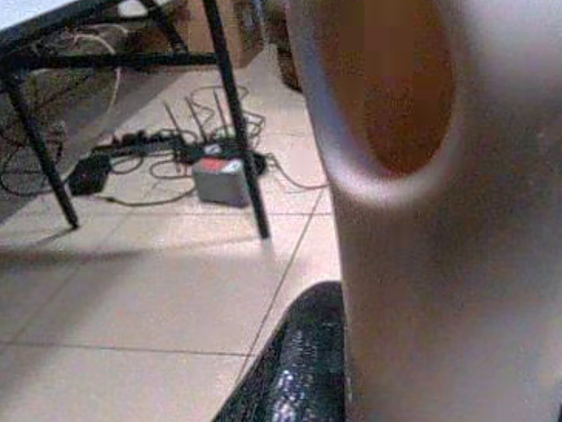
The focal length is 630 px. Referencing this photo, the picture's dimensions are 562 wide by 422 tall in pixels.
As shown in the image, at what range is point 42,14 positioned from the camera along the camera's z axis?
31.71 inches

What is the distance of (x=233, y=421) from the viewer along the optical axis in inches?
2.39

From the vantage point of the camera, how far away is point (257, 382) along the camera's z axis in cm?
6.3

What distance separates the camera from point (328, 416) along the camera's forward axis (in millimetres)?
58

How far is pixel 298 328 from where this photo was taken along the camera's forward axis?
66mm

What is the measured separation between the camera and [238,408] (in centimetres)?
6.2

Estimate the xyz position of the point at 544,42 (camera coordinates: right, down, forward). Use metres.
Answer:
(0.021, -0.014, 0.049)

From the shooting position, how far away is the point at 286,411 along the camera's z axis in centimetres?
5.9

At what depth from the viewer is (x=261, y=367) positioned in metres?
0.064

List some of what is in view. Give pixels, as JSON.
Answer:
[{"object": "cream grip", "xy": [471, 232]}]
